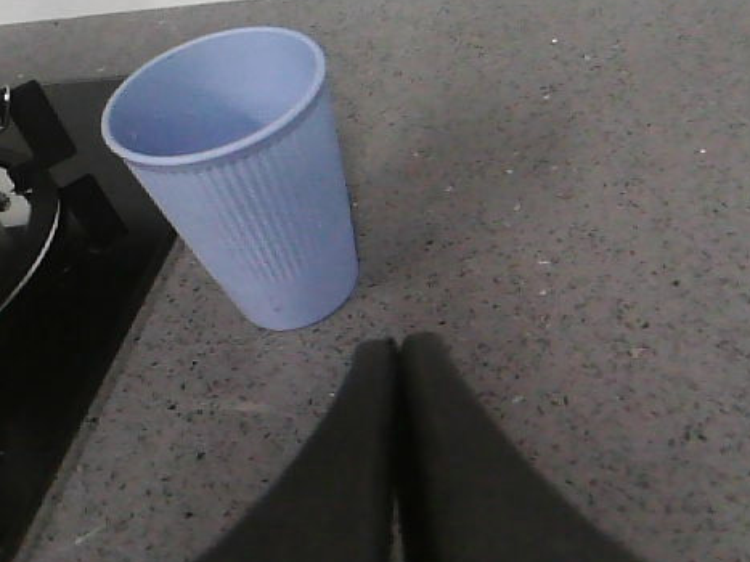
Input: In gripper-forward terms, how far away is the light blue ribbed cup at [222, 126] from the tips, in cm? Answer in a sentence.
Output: Moving straight along its axis, the tool tip reaches the level of the light blue ribbed cup at [222, 126] after 21.7 centimetres.
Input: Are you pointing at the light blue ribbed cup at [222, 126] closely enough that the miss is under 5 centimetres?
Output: no
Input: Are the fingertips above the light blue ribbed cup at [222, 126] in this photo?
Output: No.
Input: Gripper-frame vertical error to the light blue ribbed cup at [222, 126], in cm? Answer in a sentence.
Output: The up/down move of the end effector in its own frame that lines it up with the light blue ribbed cup at [222, 126] is 2.2 centimetres down.
